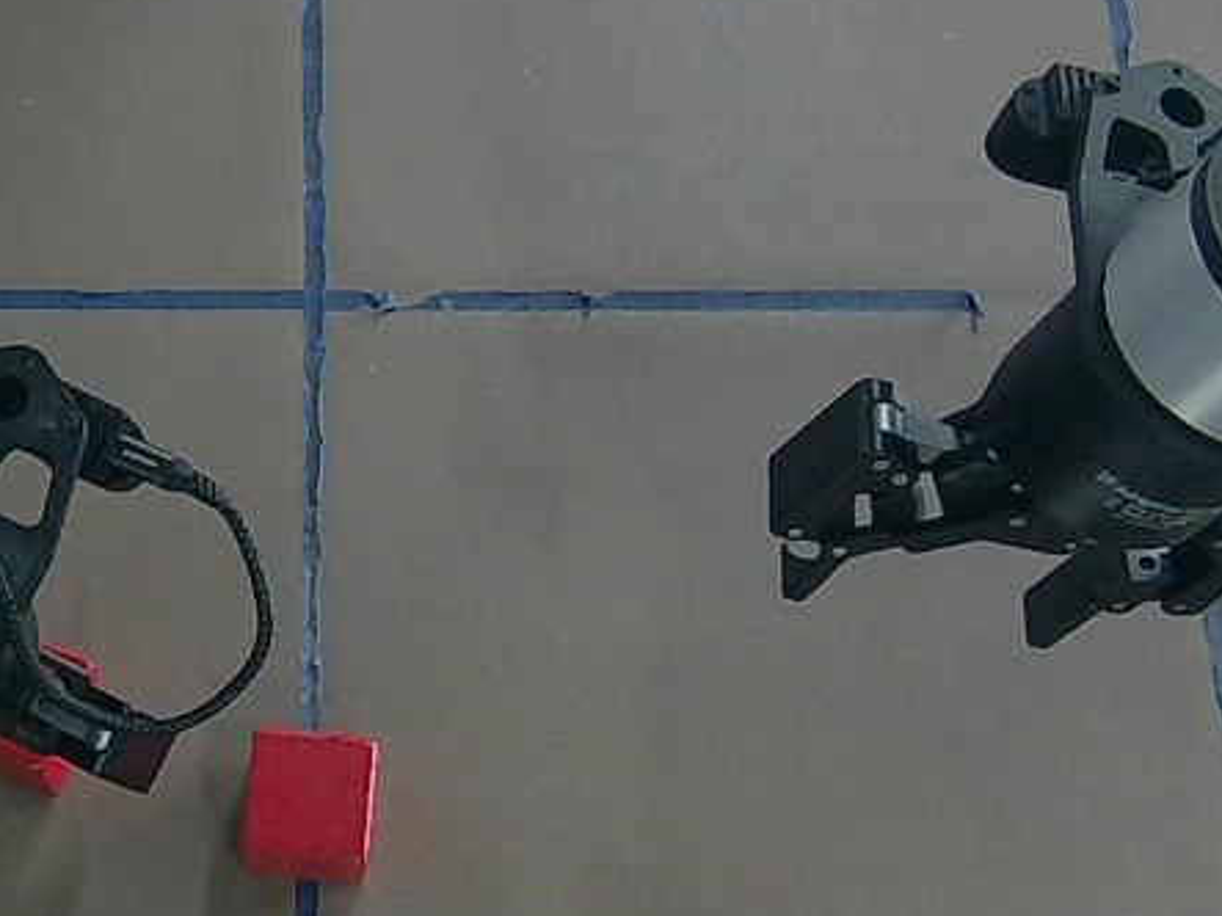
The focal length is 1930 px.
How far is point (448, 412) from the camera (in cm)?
88.3
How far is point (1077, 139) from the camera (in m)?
0.556
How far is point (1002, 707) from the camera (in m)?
0.829
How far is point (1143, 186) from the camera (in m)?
0.543
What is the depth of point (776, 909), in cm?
79.8
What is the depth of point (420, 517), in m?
0.860
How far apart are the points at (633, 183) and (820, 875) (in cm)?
34.0
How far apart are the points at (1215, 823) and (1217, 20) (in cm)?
40.7
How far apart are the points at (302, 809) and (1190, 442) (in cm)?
36.9
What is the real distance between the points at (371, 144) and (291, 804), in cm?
34.1
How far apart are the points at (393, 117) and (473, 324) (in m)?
0.116
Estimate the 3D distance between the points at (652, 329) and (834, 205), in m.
0.114
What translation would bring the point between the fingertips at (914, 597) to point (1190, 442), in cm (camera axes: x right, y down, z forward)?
3.2, -4.7, -14.9
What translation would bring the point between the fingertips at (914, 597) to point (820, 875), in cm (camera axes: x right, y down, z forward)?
-0.1, 12.0, 13.2
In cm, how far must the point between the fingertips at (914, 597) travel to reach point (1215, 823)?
24.5
